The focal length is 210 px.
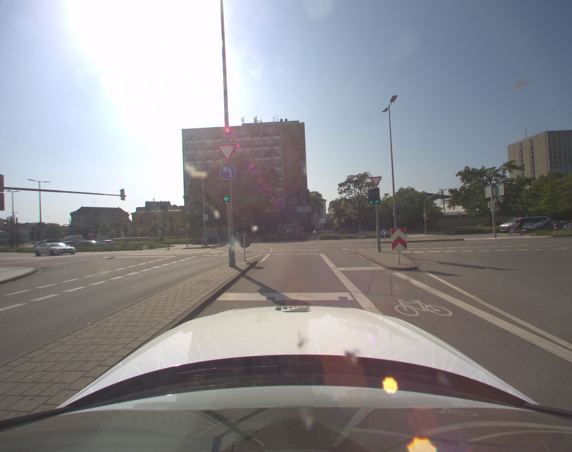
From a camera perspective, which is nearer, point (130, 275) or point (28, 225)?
point (130, 275)

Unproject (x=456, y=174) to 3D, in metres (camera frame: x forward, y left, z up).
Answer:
(43.87, -34.21, 10.20)

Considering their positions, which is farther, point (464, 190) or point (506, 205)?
point (464, 190)

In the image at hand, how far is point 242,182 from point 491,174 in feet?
160

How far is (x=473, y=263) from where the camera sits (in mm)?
7721

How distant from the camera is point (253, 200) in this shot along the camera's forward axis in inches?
1862

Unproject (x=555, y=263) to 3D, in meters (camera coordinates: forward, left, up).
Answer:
(7.11, -8.81, -1.28)

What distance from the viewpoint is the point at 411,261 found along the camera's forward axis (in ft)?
28.4

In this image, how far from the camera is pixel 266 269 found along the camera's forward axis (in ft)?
25.6

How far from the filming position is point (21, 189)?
48.5 feet

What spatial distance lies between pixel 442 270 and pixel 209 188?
44773 millimetres

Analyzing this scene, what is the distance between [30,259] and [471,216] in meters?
63.7

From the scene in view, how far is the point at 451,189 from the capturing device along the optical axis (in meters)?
40.9

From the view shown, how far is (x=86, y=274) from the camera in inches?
354

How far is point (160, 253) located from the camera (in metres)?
17.6

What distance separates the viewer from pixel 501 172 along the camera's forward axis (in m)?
38.3

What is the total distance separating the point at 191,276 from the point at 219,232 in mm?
57639

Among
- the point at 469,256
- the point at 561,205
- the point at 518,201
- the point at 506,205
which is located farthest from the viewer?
the point at 561,205

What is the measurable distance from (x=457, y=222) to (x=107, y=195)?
6195cm

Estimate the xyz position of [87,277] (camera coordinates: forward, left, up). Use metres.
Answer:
(8.06, 7.61, -1.98)

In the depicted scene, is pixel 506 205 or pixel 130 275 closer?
pixel 130 275

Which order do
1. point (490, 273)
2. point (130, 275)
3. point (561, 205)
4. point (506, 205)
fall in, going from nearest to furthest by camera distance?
point (490, 273) < point (130, 275) < point (506, 205) < point (561, 205)

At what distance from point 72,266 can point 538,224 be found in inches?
1659
